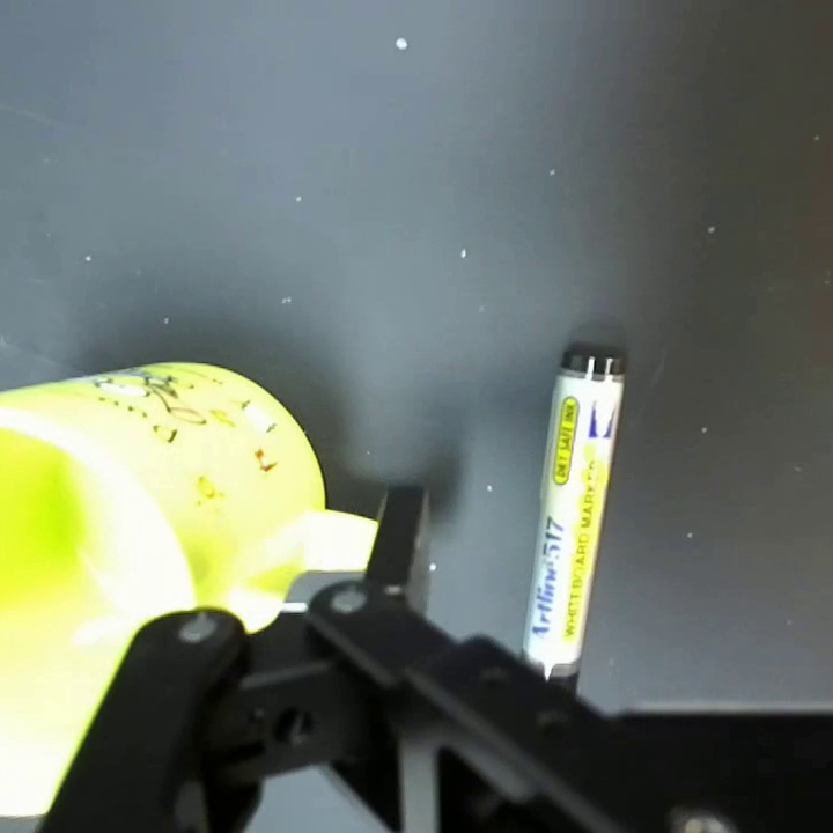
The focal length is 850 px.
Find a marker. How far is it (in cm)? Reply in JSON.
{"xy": [575, 510], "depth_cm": 24.3}
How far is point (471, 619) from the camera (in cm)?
26.1
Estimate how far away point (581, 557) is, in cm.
24.6
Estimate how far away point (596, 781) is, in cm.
7.5
